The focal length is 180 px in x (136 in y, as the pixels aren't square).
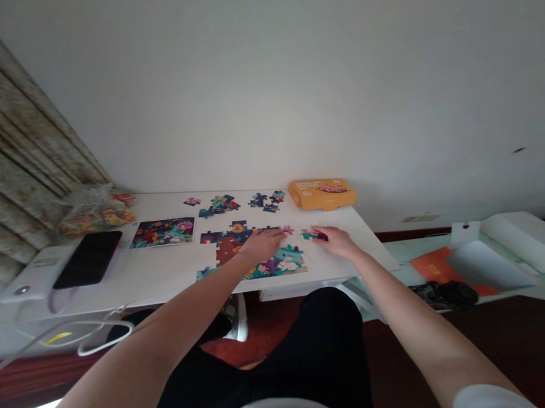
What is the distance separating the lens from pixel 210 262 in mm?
467

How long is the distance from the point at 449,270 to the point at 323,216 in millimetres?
553

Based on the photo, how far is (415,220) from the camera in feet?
4.057

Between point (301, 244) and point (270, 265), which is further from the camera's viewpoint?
point (301, 244)

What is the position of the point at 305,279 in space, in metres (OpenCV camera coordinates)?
(0.083, 0.253, 0.458)

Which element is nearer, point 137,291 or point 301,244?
point 137,291

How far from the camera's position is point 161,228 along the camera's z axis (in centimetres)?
54.0

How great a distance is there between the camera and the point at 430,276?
70.6cm

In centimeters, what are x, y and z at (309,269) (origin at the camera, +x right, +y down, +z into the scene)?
(9.8, 22.7, 47.3)

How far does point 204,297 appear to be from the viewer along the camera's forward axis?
12.13 inches

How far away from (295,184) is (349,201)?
0.221 meters

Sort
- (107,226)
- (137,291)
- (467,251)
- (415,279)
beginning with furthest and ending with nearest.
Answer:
(415,279) → (467,251) → (107,226) → (137,291)

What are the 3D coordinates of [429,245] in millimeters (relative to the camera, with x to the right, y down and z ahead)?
(815, 285, 940)

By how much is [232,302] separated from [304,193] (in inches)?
32.99

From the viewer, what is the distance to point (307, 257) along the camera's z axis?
1.638 ft

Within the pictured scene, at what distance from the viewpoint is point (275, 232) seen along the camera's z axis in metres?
0.513

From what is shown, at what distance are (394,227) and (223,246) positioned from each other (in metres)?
1.179

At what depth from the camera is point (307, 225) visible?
59.0 cm

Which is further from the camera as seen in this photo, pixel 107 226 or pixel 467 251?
pixel 467 251

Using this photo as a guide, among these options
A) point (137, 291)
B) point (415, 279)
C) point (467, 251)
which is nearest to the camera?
point (137, 291)

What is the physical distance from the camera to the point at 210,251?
494 mm

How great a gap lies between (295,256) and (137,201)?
1.854 feet

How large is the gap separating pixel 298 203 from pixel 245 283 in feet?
1.186
